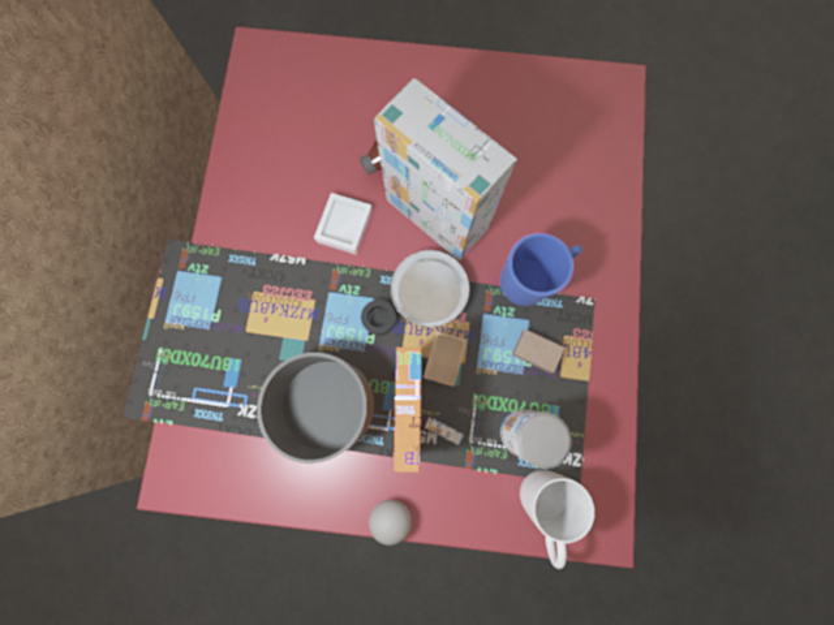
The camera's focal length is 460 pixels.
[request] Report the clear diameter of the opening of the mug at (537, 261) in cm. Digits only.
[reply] 7.8
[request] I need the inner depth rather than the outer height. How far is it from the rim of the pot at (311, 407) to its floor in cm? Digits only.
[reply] 9.9
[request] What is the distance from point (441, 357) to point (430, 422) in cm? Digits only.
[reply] 9.9
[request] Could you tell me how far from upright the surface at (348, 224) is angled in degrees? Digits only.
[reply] 90
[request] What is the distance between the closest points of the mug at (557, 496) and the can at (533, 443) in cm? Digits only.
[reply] 2.0
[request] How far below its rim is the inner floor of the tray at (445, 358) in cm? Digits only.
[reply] 0.8
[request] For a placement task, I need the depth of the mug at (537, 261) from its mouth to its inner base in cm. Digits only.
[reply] 8.8
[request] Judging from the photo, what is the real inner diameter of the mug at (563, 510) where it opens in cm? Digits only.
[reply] 7.1
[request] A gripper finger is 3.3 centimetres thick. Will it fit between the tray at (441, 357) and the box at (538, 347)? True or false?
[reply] true
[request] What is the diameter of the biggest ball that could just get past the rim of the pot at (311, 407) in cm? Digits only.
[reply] 13.0
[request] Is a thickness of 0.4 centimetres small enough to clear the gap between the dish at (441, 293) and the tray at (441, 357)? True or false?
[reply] true
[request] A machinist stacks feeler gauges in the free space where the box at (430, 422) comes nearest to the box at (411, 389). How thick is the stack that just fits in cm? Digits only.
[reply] 0.7
